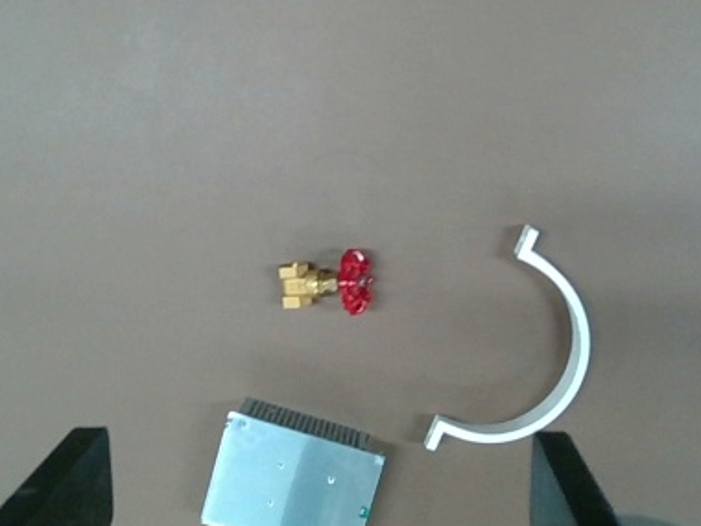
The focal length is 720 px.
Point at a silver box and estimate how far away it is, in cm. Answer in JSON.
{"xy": [296, 477], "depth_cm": 57.0}
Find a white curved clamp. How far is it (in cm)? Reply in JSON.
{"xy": [497, 432], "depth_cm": 58.0}
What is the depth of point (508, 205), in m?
0.585
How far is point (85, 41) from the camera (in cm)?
58.9
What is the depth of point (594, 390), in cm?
59.3
